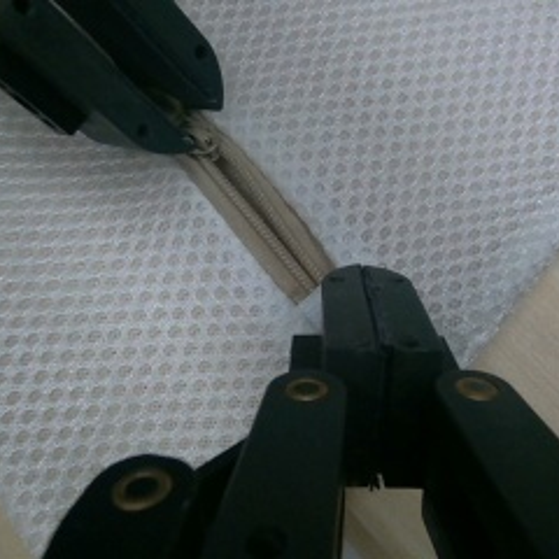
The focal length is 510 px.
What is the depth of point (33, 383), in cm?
9.6
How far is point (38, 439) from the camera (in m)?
0.094
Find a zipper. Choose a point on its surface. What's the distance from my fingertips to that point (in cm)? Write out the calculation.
Where the fingertips would meet: at (358, 308), depth: about 11.2 cm
Zipper: at (238, 189), depth: about 12.1 cm
Forward = object depth - fingertip depth = 12.1 - 11.2 = 0.9 cm
Right of the fingertips: about -2.8 cm
Down from the fingertips: about -2.8 cm
Straight-line distance = sqrt(forward^2 + right^2 + down^2) = sqrt(0.9^2 + (-2.8)^2 + (-2.8)^2) = 4.1 cm
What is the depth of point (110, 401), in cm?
9.5
